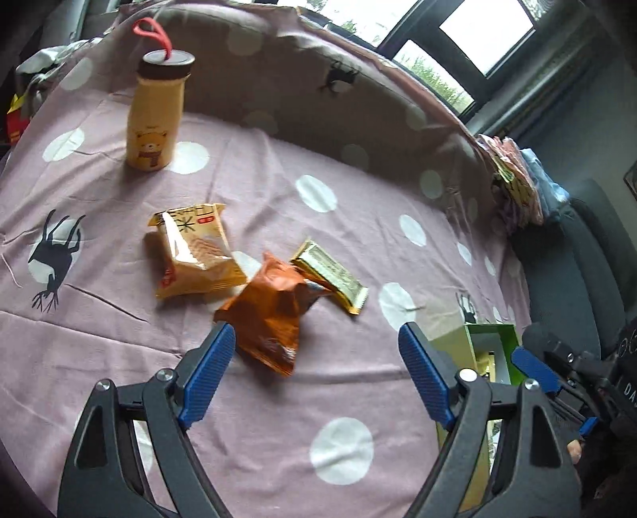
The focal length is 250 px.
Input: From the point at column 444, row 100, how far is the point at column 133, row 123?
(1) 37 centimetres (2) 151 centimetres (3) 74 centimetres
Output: 2
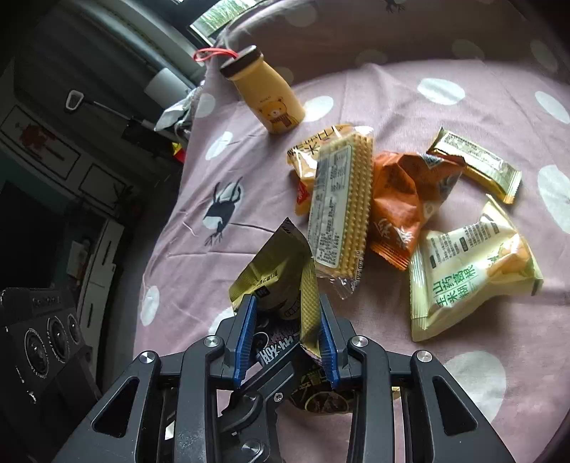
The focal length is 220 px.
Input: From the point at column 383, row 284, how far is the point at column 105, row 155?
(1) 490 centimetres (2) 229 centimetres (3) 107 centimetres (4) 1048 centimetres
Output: 2
